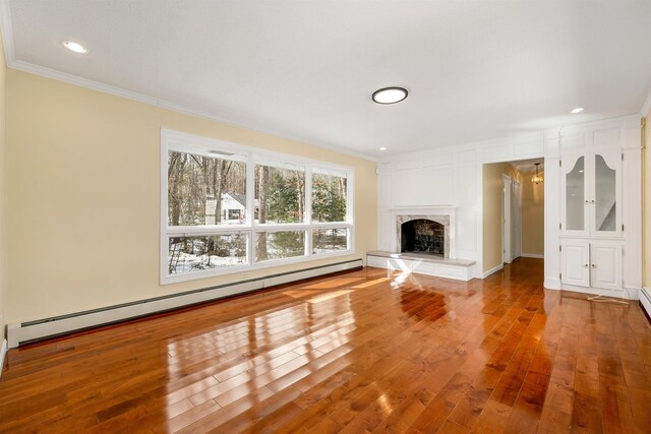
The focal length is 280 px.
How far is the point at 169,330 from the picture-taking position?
3002 mm

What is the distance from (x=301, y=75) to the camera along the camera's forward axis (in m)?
2.90

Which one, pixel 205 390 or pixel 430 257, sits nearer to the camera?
pixel 205 390

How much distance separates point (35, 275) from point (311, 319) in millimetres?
2792

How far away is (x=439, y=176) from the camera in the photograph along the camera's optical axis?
5973mm

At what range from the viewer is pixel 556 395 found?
193 centimetres

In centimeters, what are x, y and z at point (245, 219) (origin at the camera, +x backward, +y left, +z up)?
(-452, 128, -3)

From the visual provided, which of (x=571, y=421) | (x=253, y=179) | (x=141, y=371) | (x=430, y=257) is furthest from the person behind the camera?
(x=430, y=257)

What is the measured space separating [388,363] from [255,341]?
1.28 meters

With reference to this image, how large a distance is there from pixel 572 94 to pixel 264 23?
3.55 metres

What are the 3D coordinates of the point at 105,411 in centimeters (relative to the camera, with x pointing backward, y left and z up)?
(-179, 140, -123)

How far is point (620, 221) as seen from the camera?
407 centimetres

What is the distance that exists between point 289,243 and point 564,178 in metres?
4.66

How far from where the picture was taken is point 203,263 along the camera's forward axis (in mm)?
3996

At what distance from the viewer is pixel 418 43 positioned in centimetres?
233

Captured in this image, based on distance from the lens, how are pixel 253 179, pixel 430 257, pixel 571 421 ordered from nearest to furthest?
1. pixel 571 421
2. pixel 253 179
3. pixel 430 257

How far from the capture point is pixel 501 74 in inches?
112

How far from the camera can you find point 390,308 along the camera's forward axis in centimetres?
371

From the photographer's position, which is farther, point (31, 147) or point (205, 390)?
point (31, 147)

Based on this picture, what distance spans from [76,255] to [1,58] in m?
1.81

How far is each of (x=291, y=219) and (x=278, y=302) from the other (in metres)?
1.72

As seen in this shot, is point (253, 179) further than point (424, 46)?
Yes

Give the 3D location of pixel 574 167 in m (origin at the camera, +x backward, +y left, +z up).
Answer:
(-4.45, -3.92, 0.78)
